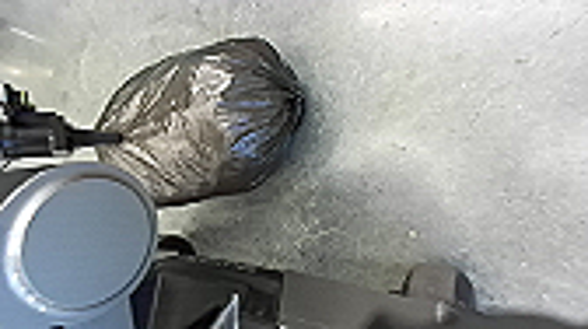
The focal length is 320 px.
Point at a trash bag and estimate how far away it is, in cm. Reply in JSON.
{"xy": [204, 113], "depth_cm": 45.9}
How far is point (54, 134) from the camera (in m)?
0.483
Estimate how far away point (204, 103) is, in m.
0.457
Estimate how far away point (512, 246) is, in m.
0.420
